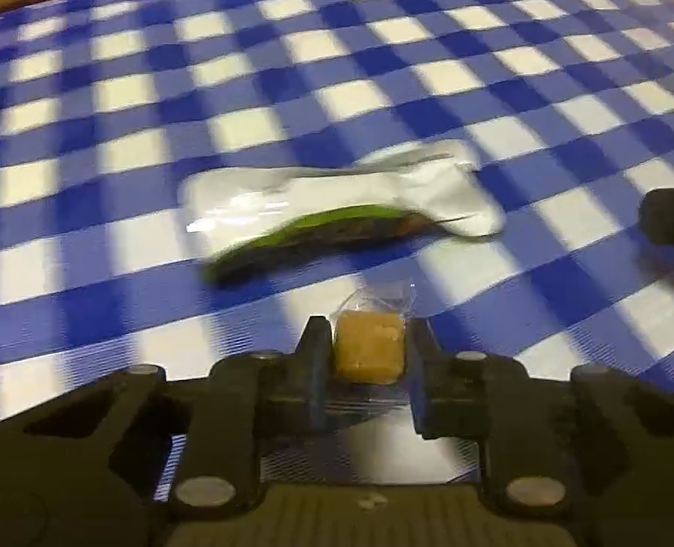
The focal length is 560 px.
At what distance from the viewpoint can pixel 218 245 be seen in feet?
0.63

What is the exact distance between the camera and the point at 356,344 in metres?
0.14

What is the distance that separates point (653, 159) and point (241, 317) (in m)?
0.20

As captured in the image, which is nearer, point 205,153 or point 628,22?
point 205,153

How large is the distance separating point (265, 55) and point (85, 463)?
0.27 meters

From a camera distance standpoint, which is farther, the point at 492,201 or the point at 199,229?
the point at 492,201

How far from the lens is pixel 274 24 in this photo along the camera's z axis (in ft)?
1.03

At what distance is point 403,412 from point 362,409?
1.3 cm

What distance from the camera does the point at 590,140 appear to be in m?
0.25

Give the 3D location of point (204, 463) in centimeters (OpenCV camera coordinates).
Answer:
(-1.8, 2.5, 7.1)

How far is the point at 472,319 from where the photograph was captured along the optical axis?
0.19 m

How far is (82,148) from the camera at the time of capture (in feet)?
0.80

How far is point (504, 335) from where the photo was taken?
0.607ft

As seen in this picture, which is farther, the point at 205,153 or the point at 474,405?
the point at 205,153

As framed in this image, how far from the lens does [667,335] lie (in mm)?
180

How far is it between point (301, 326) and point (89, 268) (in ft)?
0.28

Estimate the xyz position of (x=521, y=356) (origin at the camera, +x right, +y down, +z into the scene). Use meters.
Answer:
(0.060, 0.029, 0.179)

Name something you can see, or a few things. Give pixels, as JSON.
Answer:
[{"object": "clear wrapper", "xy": [369, 347]}]
